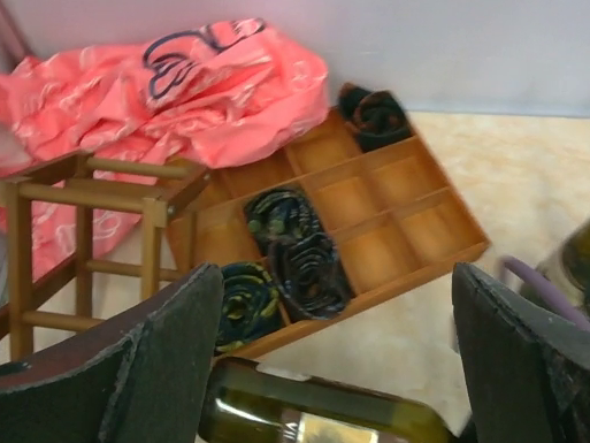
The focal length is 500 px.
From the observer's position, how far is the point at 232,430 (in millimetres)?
387

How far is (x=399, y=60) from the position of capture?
26.22 inches

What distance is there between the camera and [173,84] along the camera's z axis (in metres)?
0.557

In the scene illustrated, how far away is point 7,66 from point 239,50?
32.6 cm

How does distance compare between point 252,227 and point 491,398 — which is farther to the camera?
point 252,227

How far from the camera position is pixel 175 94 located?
556 mm

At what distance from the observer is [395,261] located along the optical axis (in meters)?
0.604

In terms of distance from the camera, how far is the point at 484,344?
4.45 inches

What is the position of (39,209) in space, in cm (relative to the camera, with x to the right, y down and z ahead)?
(-28.8, -1.4, 58.5)

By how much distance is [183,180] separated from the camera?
0.444 m

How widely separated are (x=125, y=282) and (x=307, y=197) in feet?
0.769

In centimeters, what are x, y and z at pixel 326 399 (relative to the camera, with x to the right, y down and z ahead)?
(2.5, 14.0, 39.4)

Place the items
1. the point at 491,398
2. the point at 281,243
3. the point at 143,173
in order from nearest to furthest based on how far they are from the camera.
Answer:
1. the point at 491,398
2. the point at 143,173
3. the point at 281,243

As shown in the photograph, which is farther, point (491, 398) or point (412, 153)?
point (412, 153)

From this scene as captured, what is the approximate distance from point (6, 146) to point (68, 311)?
0.674 ft

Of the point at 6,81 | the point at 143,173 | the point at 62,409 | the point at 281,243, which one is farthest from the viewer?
the point at 6,81

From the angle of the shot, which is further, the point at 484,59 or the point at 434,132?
the point at 434,132

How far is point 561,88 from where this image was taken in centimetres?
70.0

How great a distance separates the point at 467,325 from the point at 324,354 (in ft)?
1.469

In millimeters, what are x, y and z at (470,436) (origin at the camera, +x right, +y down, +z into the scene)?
(145, 177, 400)

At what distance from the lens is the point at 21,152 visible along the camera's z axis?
2.042ft

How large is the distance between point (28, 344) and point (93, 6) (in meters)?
0.409

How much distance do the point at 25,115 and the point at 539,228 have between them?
659mm
